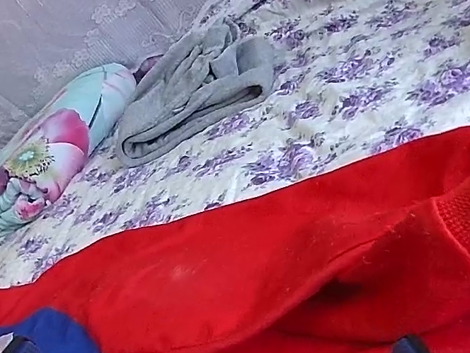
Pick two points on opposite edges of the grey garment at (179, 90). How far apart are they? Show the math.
Physical size: about 25.4 cm
Opposite edges: (119, 124), (268, 42)
Apparent size = sqrt((268 - 119)^2 + (124 - 42)^2) = 170 px
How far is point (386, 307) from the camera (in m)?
0.156
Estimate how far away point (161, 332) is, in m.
0.238
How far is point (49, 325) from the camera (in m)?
0.331
